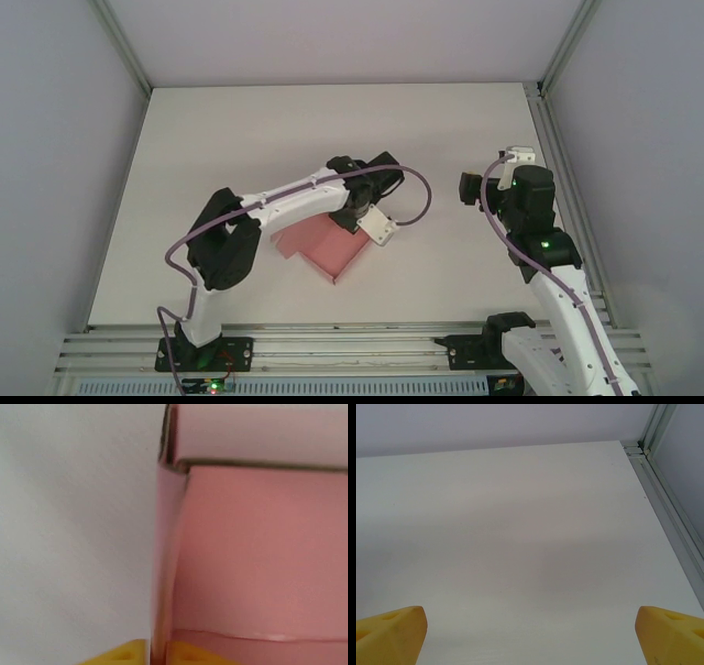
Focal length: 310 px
How much space is there between your fingertips and the paper box located at column 285, row 557?
Options: 12.0 cm | 1.9 cm | 3.5 cm | 6.5 cm
6.5 cm

